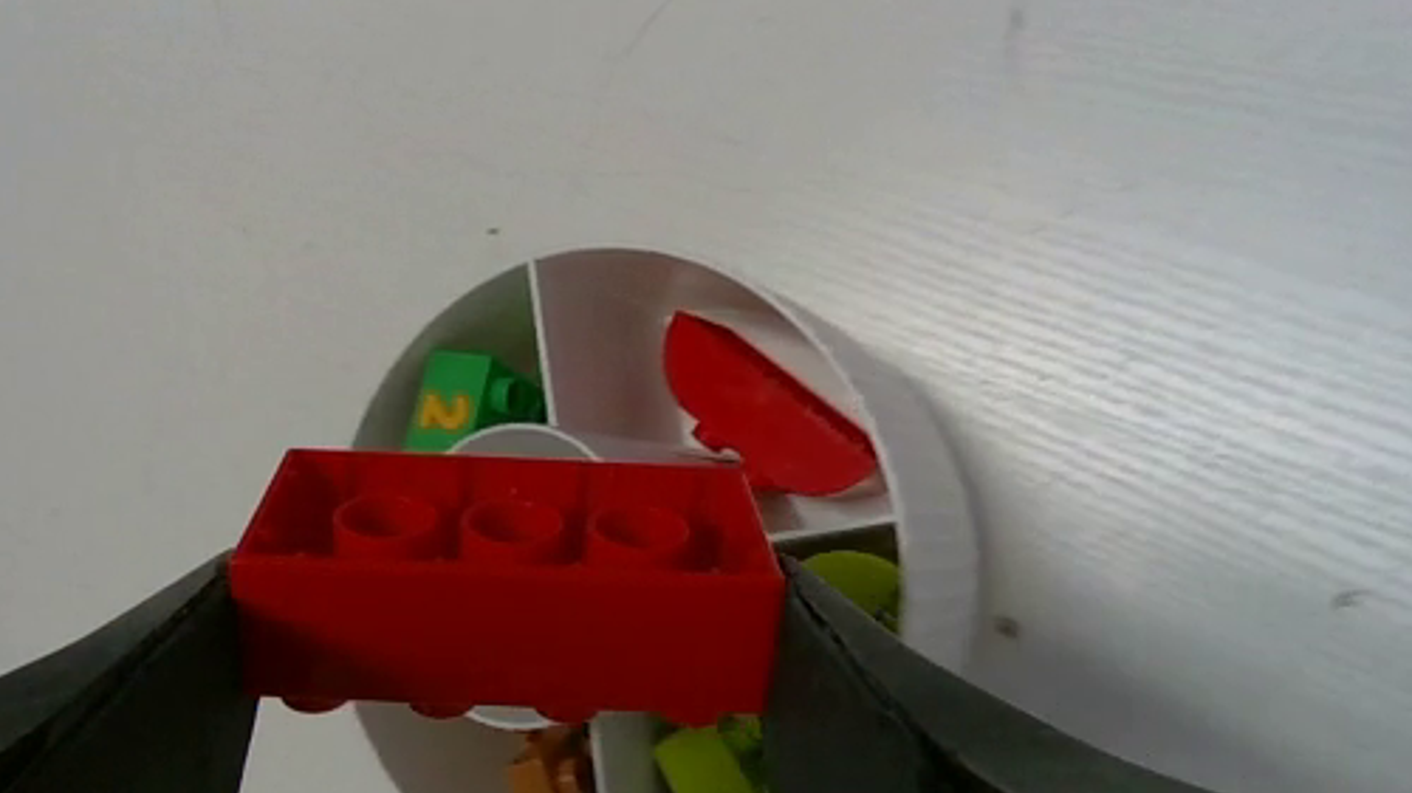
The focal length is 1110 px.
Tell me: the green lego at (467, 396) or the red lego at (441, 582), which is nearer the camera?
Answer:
Pretty sure it's the red lego.
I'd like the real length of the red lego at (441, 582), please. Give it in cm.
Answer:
Around 6.3 cm long.
